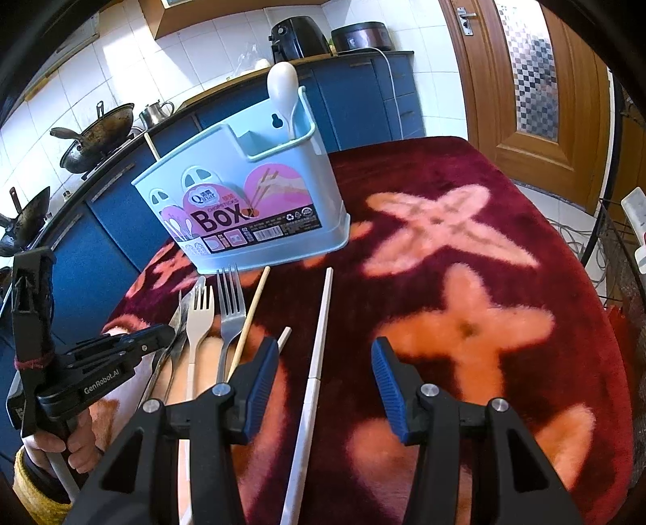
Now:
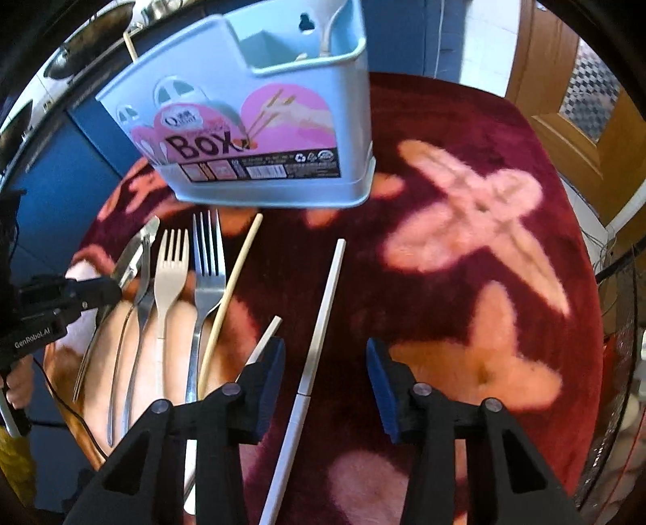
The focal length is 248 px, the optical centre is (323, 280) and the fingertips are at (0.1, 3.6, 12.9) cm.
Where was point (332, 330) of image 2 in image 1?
[331, 326]
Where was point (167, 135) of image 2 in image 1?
[192, 211]
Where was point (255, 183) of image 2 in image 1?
[261, 245]
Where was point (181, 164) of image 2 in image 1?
[202, 237]
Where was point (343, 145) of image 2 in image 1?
[316, 201]
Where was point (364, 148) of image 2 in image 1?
[334, 202]
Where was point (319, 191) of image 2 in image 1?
[309, 243]
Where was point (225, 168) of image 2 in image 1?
[237, 235]
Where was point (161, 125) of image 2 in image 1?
[188, 202]
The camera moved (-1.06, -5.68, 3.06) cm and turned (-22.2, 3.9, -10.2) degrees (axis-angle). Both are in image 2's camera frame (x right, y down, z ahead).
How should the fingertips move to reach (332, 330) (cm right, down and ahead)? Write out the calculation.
Match in image 1: (331, 326)
Lens distortion: small
Corrected for the turn = (331, 326) rotated by (22.2, -3.9, 10.2) degrees = (314, 228)
Disparity in y = 228 − 330 = -102 px
Pixels from centre = 228 − 280 = -52 px
Depth = (focal length × move down − pixels from centre × move ahead) / disparity = (248 × (-5.68) − (-52) × 3.06) / (-102) = (-1408.64 − (-159.12)) / (-102) = -1249.52 / (-102) = 12.3 cm
Right of the camera = (x − centre x) × depth / focal length = (332 − 323) × 12.3 / 248 = 0.4 cm
Down from the camera = (y − centre y) × depth / focal length = (330 − 280) × 12.3 / 248 = 2.5 cm
Offset = (right, down, depth) − fingertips = (0.4, 2.5, 12.3) − (0.1, 3.6, 12.9) = (0.3, -1.1, -0.6) cm
Would closing now pinch that exact spot? maybe
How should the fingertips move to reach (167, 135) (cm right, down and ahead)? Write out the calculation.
Match in image 1: (192, 211)
Lens distortion: too large to triangulate
Depth by eye ≈ 11.9 cm
Right of the camera ≈ -10.4 cm
Down from the camera ≈ -9.6 cm
Offset = (right, down, depth) − fingertips = (-10.4, -9.6, 11.9) − (0.1, 3.6, 12.9) = (-10.5, -13.2, -1.0) cm
Would closing now pinch that exact spot? no
